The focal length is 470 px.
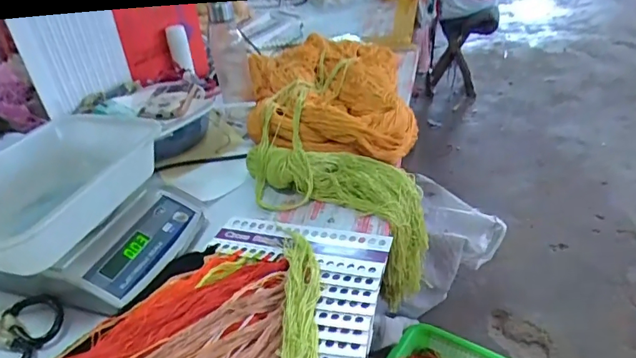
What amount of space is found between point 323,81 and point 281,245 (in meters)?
0.48

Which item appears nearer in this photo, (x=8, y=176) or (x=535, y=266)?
(x=8, y=176)

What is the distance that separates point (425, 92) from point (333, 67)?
4.366 ft

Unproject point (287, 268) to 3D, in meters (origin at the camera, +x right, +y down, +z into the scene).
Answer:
(-0.038, 0.108, 0.575)

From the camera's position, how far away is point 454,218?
1119 millimetres

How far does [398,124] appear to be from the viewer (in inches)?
30.45

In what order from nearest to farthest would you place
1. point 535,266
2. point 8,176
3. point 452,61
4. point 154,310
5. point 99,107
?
point 154,310 → point 8,176 → point 99,107 → point 535,266 → point 452,61

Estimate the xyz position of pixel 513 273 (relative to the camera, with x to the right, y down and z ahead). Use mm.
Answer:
(581, 280, 1403)

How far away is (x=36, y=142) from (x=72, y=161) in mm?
53

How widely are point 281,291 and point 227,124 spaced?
48.6cm

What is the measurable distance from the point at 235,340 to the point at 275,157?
31.4 cm

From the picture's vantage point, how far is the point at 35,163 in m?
0.68

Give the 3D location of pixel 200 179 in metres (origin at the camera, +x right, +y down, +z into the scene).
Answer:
(-0.194, 0.001, 0.776)

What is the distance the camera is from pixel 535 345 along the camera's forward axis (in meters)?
1.21

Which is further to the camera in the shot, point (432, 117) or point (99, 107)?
point (432, 117)

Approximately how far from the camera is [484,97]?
2259mm

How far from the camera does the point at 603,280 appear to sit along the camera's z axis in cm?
138.2

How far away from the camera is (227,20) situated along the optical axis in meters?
0.88

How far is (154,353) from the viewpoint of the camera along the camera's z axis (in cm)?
46.4

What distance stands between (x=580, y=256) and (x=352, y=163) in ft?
3.57

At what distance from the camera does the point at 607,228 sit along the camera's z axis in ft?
4.96

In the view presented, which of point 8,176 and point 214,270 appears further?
point 8,176

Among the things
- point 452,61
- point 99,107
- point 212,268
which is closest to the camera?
point 212,268
